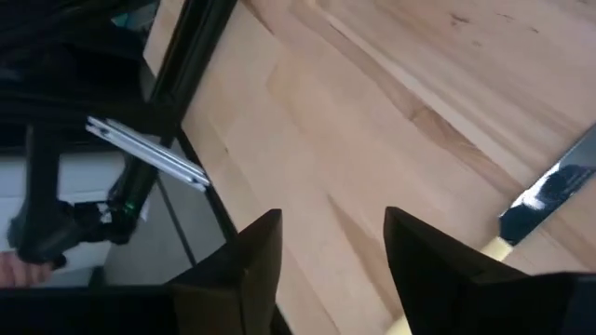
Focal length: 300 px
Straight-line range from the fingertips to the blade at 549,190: 5.0 inches.
